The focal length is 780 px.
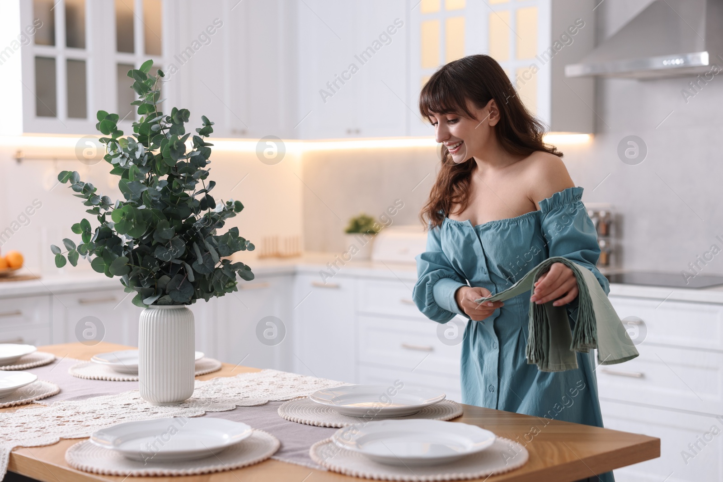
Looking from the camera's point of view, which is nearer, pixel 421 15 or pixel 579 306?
pixel 579 306

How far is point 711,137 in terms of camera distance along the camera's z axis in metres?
3.13

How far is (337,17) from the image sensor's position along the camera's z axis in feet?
13.4

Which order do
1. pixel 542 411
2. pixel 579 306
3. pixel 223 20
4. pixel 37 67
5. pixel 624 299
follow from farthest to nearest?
pixel 223 20 > pixel 37 67 > pixel 624 299 > pixel 542 411 > pixel 579 306

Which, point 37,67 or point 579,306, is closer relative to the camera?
point 579,306

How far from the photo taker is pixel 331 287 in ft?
12.6

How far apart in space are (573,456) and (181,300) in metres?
0.75

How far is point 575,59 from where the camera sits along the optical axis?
3434 mm

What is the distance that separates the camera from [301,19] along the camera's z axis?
429 centimetres

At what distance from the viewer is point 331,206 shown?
15.0ft

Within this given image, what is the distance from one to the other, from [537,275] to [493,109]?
48 cm

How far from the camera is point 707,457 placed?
2.64 meters

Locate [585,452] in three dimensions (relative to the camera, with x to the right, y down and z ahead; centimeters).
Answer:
(33, 31, 114)

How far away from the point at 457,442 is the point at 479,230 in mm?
722

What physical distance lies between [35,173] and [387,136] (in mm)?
1675

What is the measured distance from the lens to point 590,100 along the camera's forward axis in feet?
11.4

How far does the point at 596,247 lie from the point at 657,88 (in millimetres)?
1939

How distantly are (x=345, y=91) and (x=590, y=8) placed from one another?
1274mm

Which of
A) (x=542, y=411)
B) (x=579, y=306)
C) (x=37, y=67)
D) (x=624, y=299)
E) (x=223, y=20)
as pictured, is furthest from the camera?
(x=223, y=20)

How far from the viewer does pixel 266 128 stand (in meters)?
4.16

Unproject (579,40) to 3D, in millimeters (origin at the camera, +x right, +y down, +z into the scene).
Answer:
(968, -889, 3447)

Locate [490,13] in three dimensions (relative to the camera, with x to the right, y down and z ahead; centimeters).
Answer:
(58, -101, 346)
